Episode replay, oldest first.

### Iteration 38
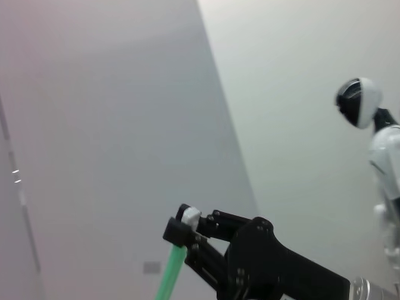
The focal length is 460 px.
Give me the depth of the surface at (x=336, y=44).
2.69 m

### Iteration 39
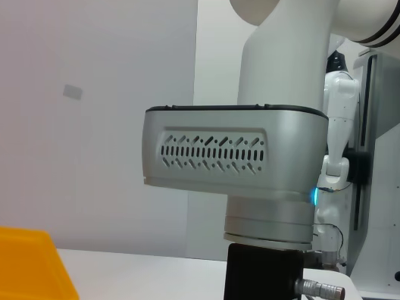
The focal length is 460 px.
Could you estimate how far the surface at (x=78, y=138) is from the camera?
0.79 m
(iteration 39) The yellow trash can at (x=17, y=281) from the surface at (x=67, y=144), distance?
0.39 m
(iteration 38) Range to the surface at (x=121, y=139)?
0.82 m
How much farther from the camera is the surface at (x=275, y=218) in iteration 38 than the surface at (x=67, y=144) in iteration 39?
1.96 m
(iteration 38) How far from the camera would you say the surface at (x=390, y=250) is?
2.18 m
